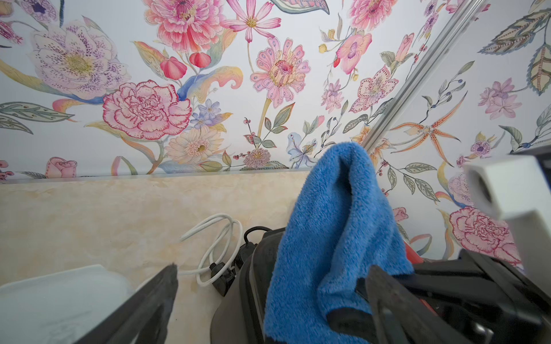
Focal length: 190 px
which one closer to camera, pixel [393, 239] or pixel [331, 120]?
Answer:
Pixel [393, 239].
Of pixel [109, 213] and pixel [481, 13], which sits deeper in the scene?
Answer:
Pixel [481, 13].
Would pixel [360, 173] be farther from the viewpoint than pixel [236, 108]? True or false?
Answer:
False.
